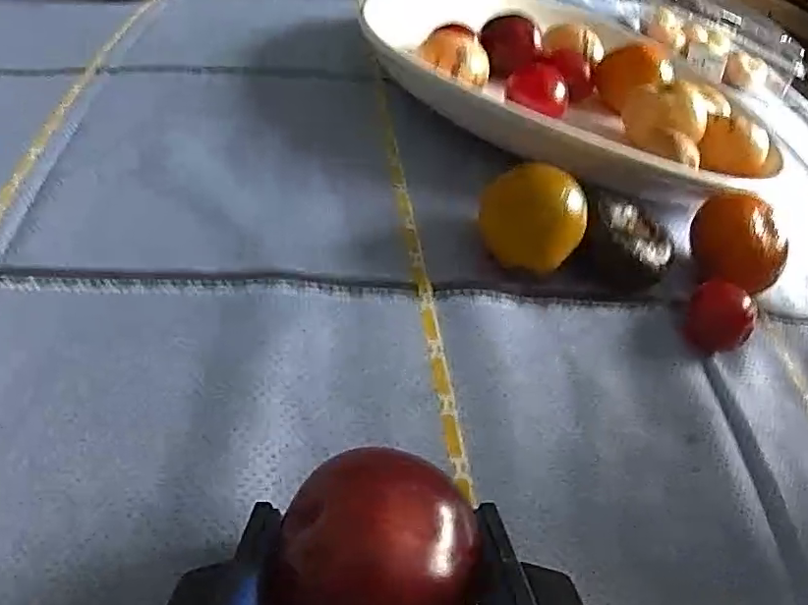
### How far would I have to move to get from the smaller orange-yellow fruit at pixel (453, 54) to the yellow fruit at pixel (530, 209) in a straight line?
11.7 centimeters.

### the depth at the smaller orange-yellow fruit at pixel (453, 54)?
25.7 centimeters.

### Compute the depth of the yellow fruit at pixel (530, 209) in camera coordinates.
19.1 centimeters.

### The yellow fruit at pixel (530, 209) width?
3.8 centimeters.

